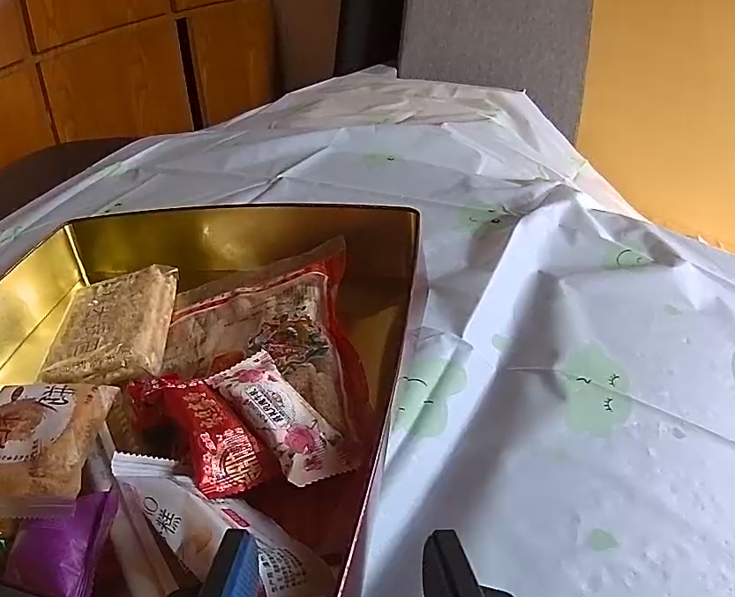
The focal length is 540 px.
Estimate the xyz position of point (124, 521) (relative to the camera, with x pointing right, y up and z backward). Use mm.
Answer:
(-99, -88, -190)

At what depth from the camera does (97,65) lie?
95.3 cm

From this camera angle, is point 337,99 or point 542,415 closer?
point 542,415

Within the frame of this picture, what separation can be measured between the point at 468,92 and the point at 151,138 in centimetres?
50.5

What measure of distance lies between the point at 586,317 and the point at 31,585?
331 mm

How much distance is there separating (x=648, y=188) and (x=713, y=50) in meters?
0.29

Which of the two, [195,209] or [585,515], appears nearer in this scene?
[585,515]

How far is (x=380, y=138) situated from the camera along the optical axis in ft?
1.94

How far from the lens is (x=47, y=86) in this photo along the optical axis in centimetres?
86.2

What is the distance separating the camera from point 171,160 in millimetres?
619

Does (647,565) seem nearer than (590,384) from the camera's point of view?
Yes

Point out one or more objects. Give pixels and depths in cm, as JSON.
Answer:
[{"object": "tablecloth", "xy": [661, 454], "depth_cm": 23.7}, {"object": "rose-print candy", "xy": [286, 416], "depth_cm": 21.2}, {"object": "gold tin", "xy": [211, 229], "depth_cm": 36.9}]

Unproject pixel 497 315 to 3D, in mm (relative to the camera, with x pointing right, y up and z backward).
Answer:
(80, -9, -328)

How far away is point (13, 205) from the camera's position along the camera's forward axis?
59.5 centimetres

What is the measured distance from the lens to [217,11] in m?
1.20

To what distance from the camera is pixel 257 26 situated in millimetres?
1339

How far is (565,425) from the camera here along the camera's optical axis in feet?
0.83

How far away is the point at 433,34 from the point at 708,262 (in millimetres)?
786
